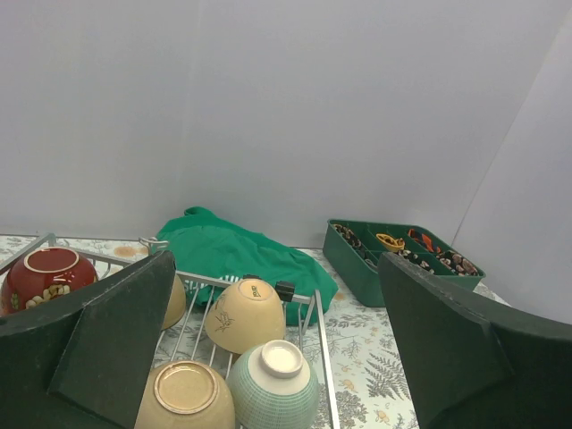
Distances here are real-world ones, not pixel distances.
What distance is there between the point at (x=140, y=128) and the point at (x=410, y=111)? Tell me briefly.
Answer:
Best guess: 588 millimeters.
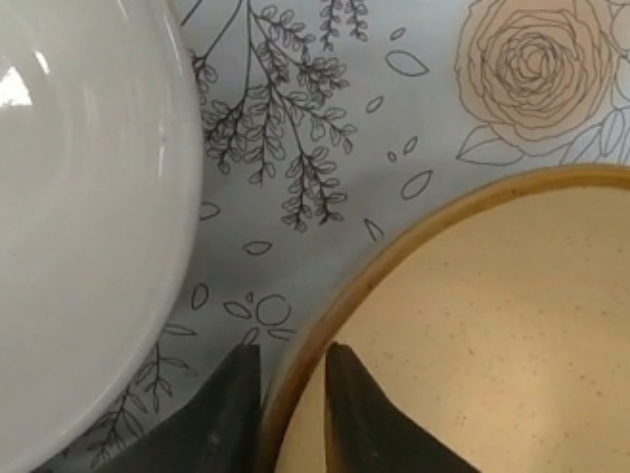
What distance is there between the point at (x=353, y=378) and the point at (x=539, y=318)? Tell me briefly.
Answer:
Best guess: 54 millimeters.
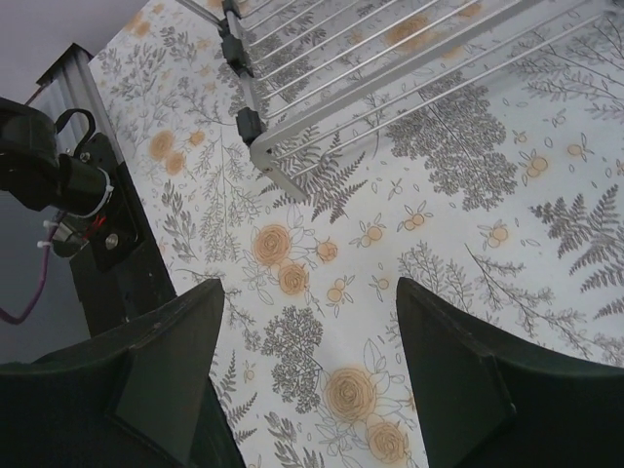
What distance is there between the point at (x=326, y=25) and the point at (x=207, y=102)? Tell me briefly.
Answer:
Best guess: 159 millimeters.
